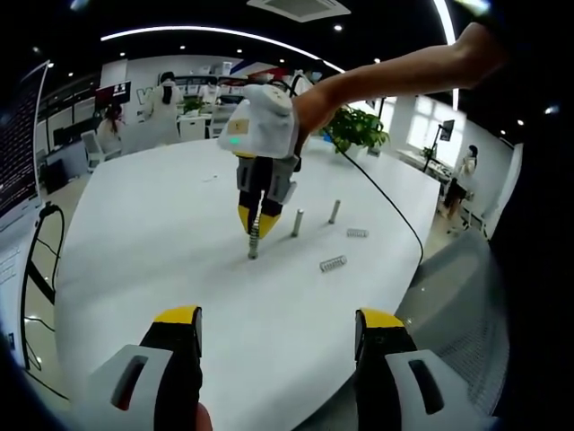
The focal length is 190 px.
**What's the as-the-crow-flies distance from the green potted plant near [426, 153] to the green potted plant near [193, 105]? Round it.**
Approximately 469 centimetres

